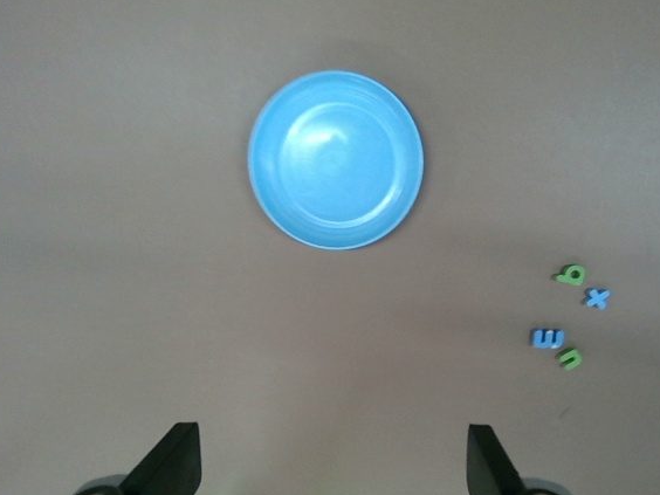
[request] Need depth of the blue plate seen at (336, 150) from the camera.
[A] 53.3 centimeters
[B] 110.2 centimeters
[C] 227.9 centimeters
[D] 471.3 centimeters
[reply] A
[request] vertical distance from gripper axis to the blue plate seen at (336, 150) (end-effector frame)?
[A] down by 18.0 centimeters
[B] up by 18.0 centimeters
[reply] B
